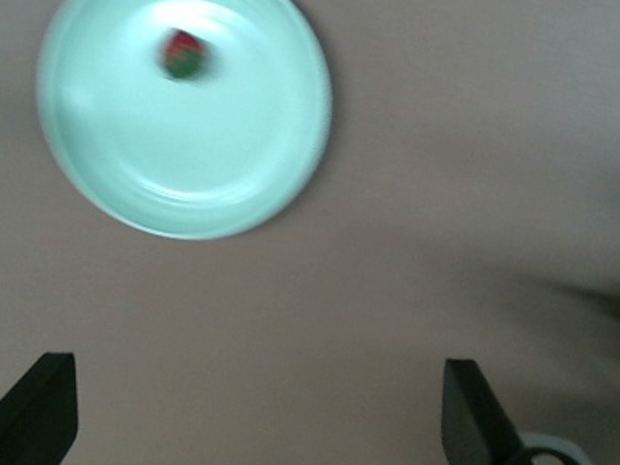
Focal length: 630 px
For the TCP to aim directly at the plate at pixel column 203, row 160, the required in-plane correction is 6 cm to the left and 4 cm up.
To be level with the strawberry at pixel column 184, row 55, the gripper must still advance 27 cm.
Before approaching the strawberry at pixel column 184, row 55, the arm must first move 7 cm to the left and 11 cm up.
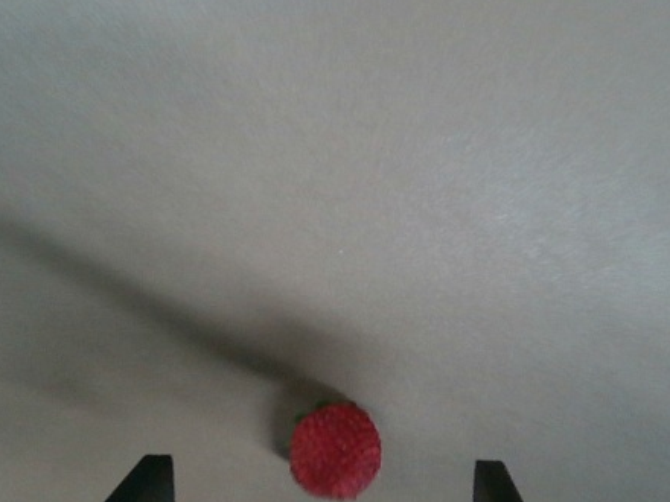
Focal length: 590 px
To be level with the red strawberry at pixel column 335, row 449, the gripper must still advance 2 cm.
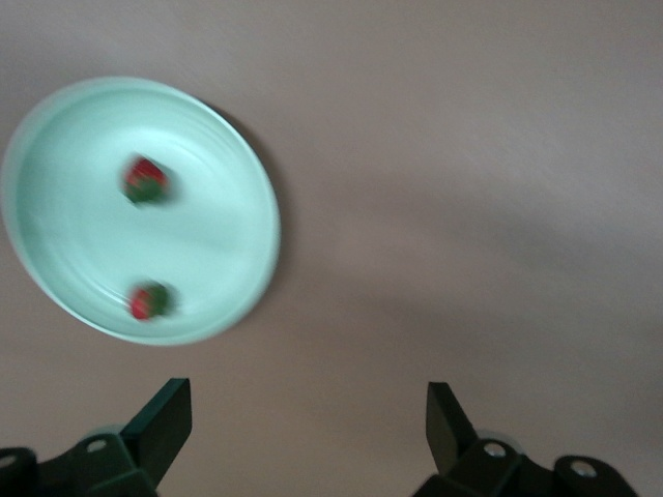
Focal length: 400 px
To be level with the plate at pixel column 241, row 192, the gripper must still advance 15 cm.
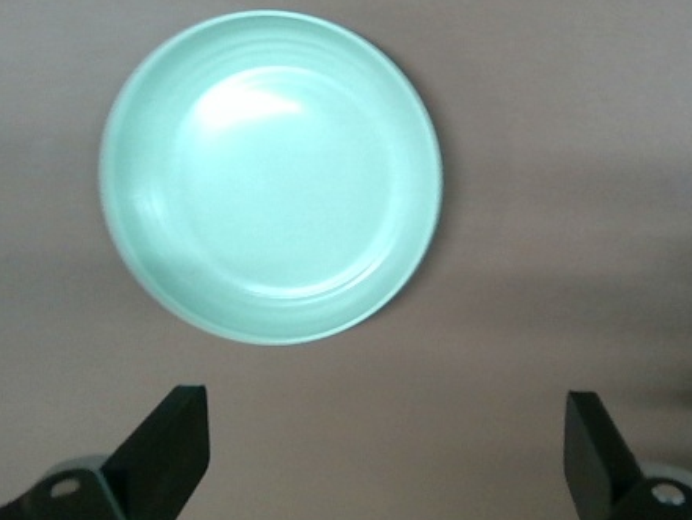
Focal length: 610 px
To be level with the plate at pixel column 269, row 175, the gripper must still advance 22 cm.
